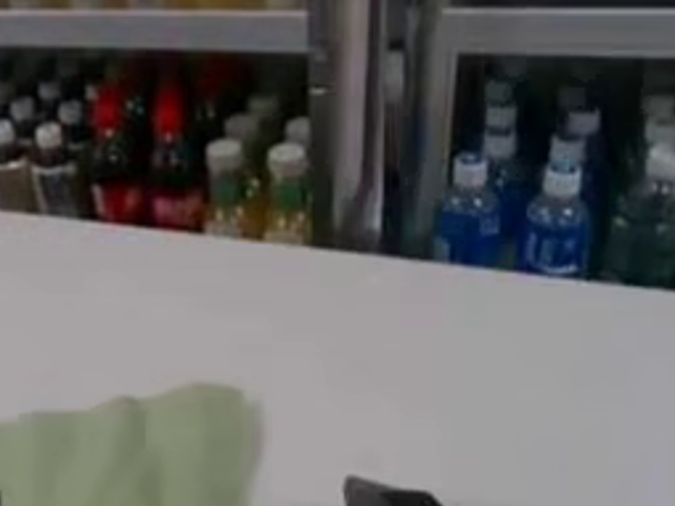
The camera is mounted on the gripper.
Q1. What depth does the camera see the spot at column 176, row 41 at? No need to be exact. Write numbers in words.
A1. Eight hundred seventy-eight millimetres

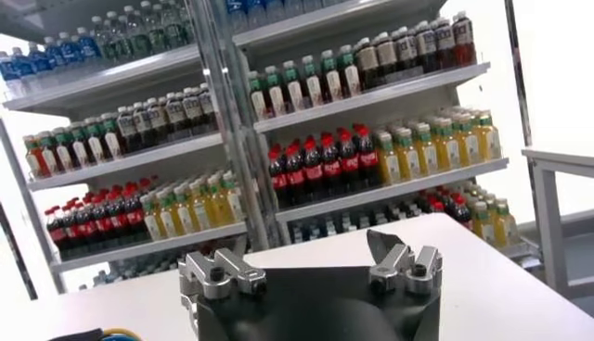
Q2. What depth does the camera see the spot at column 367, row 50 at? No need to be exact. Write numbers in words.
A2. One thousand one hundred thirty-two millimetres

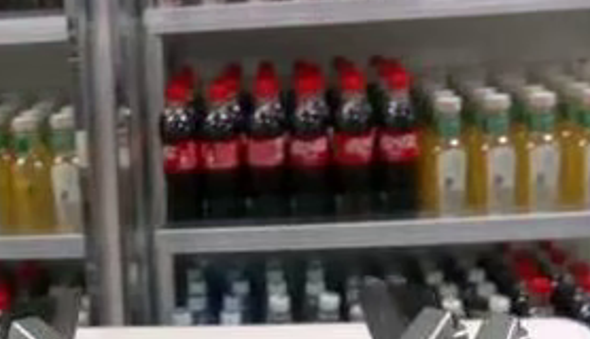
Q3. What depth does the camera see the spot at column 132, row 282 at? No need to be exact. Write numbers in words.
A3. One thousand one hundred six millimetres

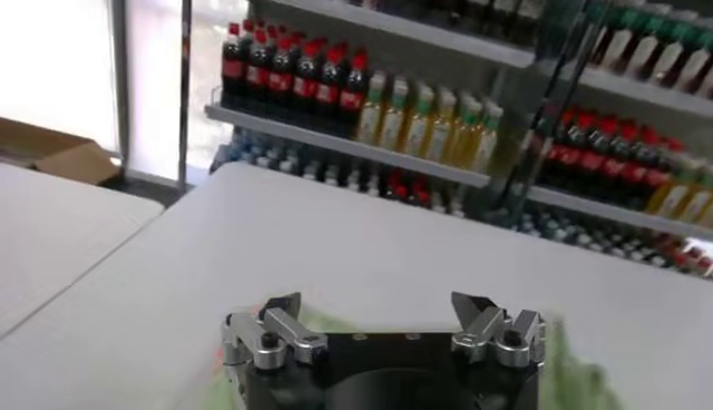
Q4. What depth does the camera see the spot at column 656, row 249 at? No need to be exact. Write numbers in words.
A4. One thousand three hundred sixteen millimetres

